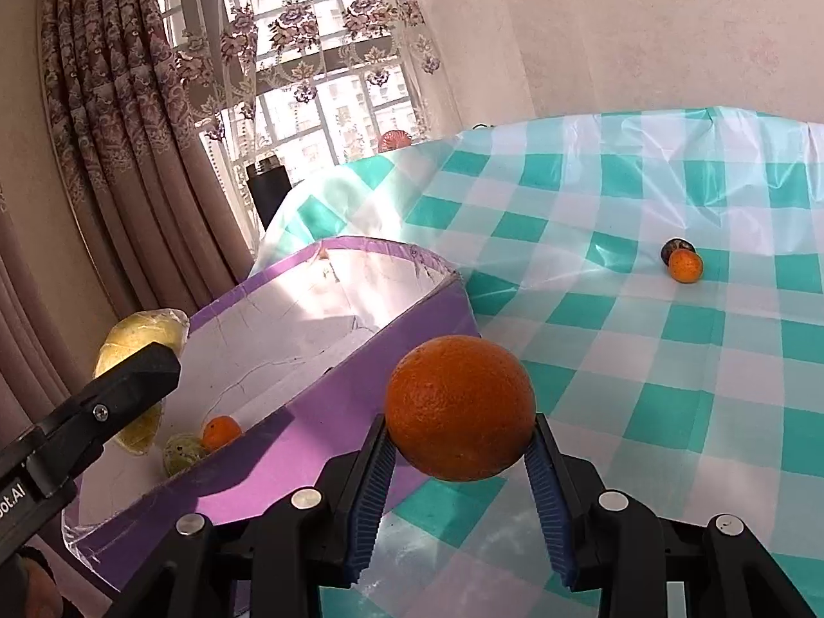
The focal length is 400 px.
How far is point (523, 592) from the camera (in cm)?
17.3
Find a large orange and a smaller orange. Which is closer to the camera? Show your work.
Large orange: pixel (458, 395), depth ≈ 9.7 cm
Smaller orange: pixel (223, 430), depth ≈ 31.9 cm
Compare the depths: 9.7 < 31.9
Answer: large orange
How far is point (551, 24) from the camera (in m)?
0.78
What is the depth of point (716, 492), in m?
0.18
